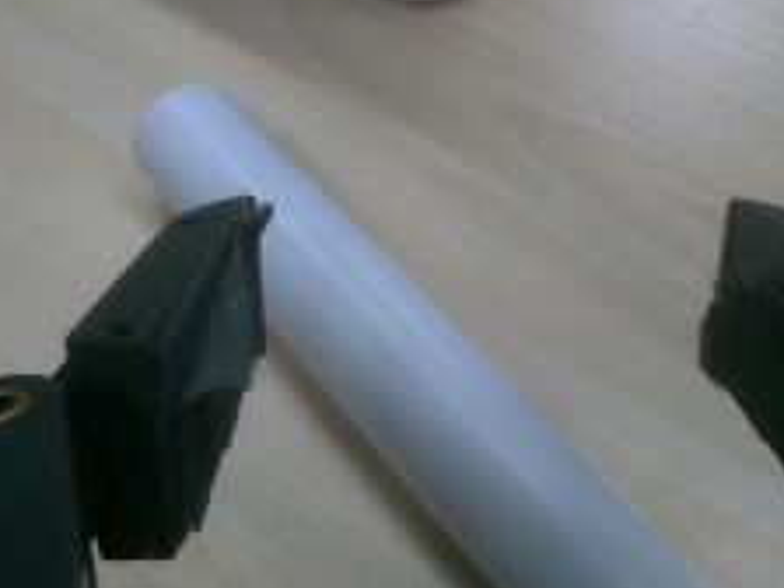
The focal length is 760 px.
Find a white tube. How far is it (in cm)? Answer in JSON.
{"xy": [509, 488], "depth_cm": 12.0}
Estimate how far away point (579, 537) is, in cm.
11.6
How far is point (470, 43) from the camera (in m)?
0.207
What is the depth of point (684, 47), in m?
0.212
